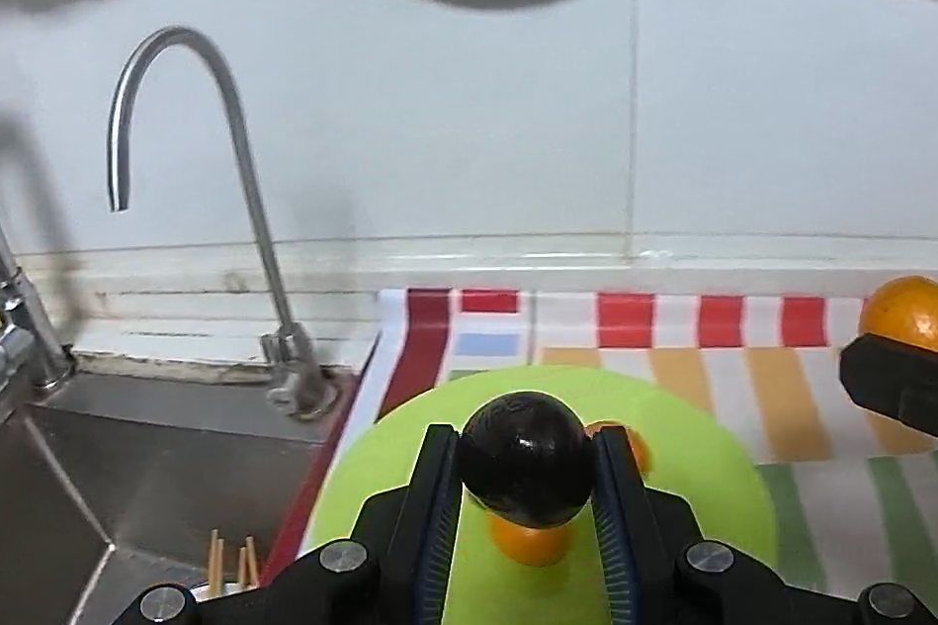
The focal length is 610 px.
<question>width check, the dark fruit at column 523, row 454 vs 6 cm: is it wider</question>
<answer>no</answer>
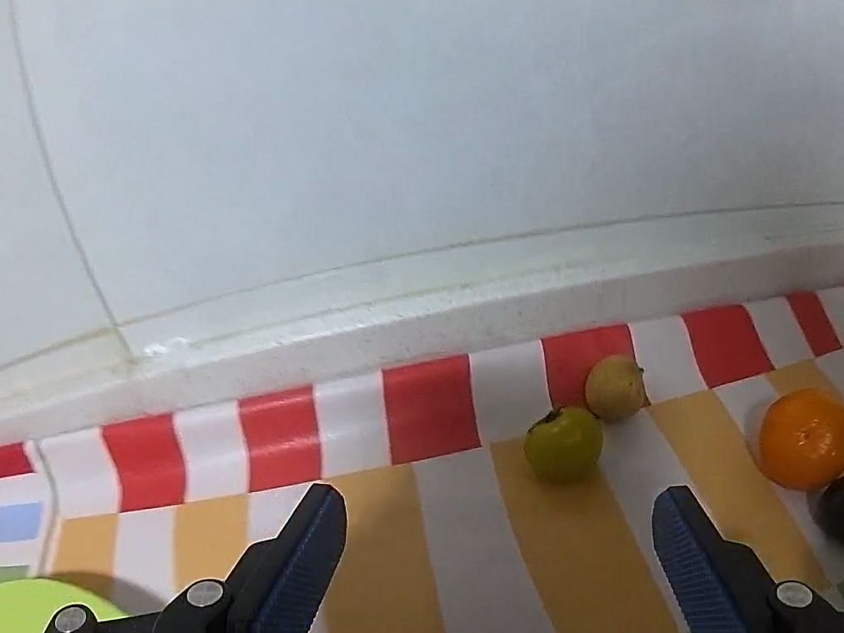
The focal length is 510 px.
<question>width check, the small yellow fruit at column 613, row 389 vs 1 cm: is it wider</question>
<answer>yes</answer>
